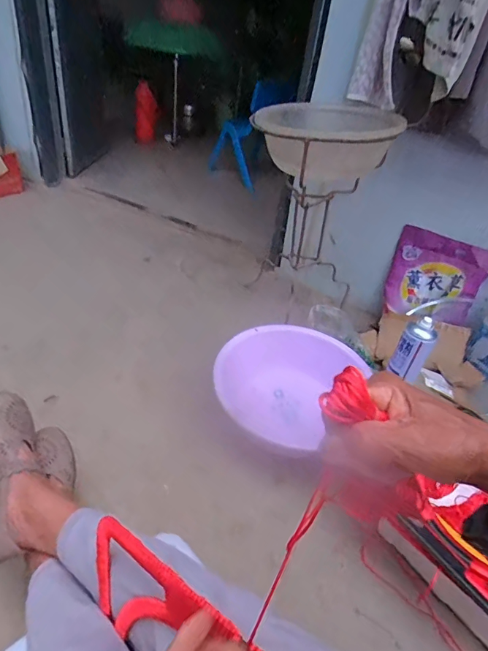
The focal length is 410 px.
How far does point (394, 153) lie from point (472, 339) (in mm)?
582

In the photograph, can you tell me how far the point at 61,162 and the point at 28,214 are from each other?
510 millimetres

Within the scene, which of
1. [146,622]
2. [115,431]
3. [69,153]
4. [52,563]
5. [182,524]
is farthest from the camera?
[69,153]

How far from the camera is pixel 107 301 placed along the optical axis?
139.7 centimetres

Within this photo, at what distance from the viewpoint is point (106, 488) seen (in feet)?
2.715

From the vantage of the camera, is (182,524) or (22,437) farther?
(182,524)

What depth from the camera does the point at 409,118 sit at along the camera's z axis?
1038 millimetres

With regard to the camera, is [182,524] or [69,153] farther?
[69,153]

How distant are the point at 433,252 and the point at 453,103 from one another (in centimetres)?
43.1

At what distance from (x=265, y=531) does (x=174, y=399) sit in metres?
0.515

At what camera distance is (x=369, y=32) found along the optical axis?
3.438 feet

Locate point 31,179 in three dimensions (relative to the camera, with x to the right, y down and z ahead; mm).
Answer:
(-1115, -765, 2134)

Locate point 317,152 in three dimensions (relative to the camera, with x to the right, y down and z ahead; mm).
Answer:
(191, -449, 1057)

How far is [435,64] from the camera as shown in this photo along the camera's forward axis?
0.846m

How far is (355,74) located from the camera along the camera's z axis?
43.88 inches

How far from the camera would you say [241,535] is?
0.767 meters

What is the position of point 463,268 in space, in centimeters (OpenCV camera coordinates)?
(64.6, -16.7, 119.5)

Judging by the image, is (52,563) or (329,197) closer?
(52,563)

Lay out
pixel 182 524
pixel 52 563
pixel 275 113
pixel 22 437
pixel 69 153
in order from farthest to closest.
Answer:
pixel 69 153 > pixel 275 113 > pixel 182 524 > pixel 22 437 > pixel 52 563

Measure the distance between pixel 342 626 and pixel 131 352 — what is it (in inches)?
32.27

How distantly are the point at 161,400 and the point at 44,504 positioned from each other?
608mm

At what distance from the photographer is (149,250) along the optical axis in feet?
4.968

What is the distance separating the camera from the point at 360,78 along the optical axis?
1.110m
